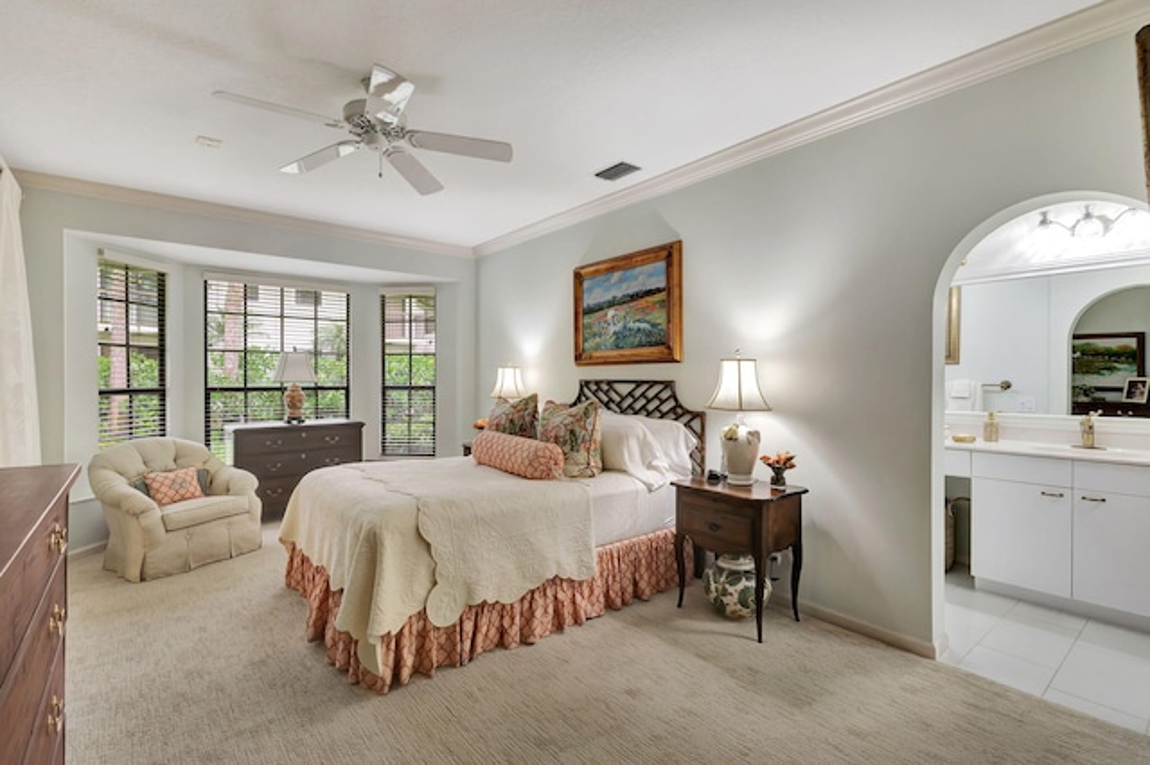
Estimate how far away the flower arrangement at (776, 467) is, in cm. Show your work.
Edge pixels: (760, 459), (795, 459)
Actual size ≈ 20.1 cm
Size in pixels = 795 - 760 = 35 px
Focal length ≈ 550 px
Depth = focal length * actual size / size in pixels = 550 * 20.1 / 35 = 315.9 cm
